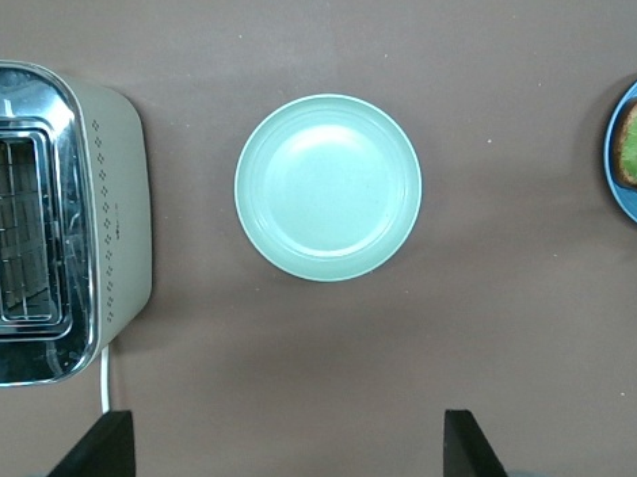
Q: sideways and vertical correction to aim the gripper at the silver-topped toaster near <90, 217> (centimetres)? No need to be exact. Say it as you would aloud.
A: Left: seventeen centimetres / up: five centimetres
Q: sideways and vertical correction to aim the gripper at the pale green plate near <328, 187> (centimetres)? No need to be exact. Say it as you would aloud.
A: Right: one centimetre / up: six centimetres
